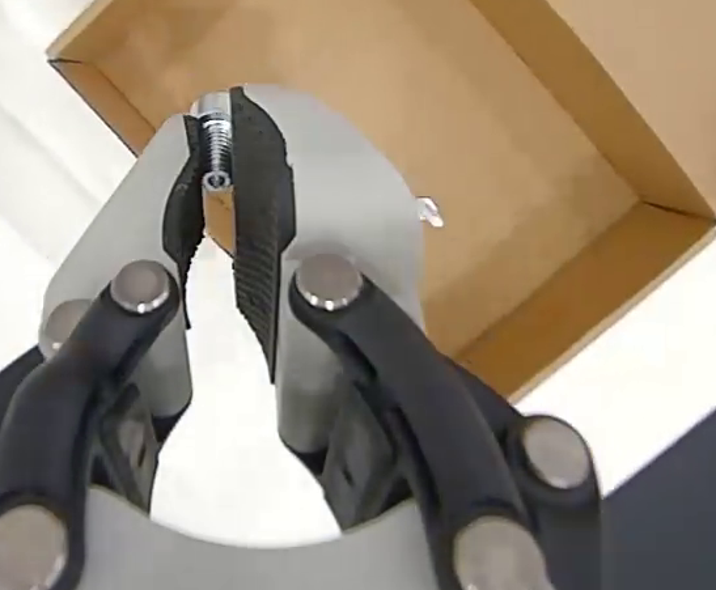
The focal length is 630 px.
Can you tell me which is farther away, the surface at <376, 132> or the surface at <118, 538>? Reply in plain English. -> Probably the surface at <376, 132>.
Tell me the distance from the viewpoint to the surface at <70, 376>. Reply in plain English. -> 3 inches from the camera.
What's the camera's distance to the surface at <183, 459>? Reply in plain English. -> It's roughly 18 inches from the lens.
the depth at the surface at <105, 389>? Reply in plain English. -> The depth is 3 inches.
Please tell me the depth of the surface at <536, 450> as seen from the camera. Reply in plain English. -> Looks like 3 inches.
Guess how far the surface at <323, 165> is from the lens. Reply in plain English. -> Maybe 4 inches.
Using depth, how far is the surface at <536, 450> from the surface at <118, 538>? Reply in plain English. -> It comes to 2 inches.
